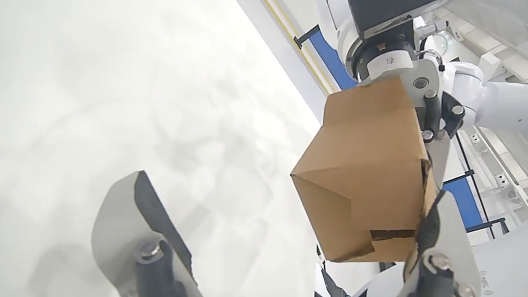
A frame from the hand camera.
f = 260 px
Q: Check whether the width of the brown carton is under 10 cm. Answer yes or no.
A: yes
Q: Can you tell how far the brown carton is from the camera? Round it.
A: about 14 cm
